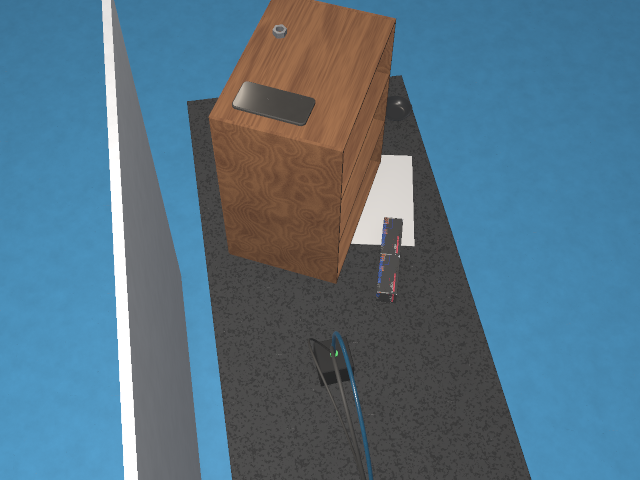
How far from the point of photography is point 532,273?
2.995 meters

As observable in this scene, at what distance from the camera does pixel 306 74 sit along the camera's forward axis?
1.662 meters

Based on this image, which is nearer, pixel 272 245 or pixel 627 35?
pixel 272 245

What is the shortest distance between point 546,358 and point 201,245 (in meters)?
1.269

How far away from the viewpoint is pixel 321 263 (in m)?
1.890

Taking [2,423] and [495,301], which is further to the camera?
[495,301]

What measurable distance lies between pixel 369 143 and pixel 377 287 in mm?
343

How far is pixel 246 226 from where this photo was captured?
1.864 metres

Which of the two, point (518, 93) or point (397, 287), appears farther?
point (518, 93)

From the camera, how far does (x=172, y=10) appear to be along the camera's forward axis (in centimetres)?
375.4

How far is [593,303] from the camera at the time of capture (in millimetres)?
2928

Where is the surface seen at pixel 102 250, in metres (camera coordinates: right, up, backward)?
(-0.786, -0.038, -3.033)

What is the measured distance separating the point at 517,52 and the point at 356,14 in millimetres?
2045

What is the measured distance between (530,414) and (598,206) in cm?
91.1

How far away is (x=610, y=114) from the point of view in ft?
11.241

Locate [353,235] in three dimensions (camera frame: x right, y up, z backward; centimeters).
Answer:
(8.0, 1.1, -201.2)

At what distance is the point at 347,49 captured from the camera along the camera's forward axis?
67.04 inches
